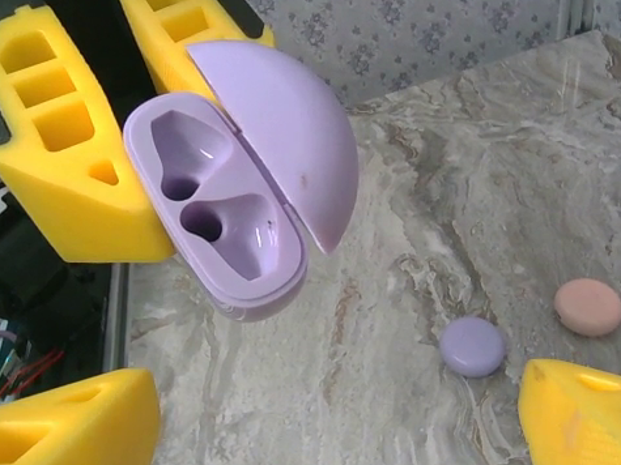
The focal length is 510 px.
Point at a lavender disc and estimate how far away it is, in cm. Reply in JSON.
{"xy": [473, 345], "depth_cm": 39.2}
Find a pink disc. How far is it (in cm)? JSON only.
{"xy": [588, 308], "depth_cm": 39.7}
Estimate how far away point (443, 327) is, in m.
0.431
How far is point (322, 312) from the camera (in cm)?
46.7
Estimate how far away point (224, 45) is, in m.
0.105
